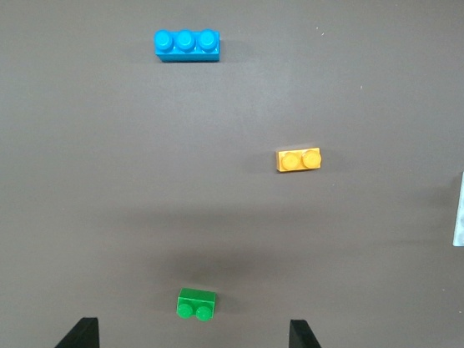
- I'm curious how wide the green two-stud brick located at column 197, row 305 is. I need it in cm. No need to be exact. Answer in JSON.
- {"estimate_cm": 4}
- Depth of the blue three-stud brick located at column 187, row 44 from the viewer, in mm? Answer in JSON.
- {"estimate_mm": 454}
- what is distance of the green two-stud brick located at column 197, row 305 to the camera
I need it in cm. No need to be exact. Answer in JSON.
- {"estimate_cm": 55}
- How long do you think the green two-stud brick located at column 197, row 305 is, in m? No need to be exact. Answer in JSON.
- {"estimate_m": 0.07}
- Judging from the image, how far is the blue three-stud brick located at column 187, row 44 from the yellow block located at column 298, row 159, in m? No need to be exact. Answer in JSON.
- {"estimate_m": 0.23}
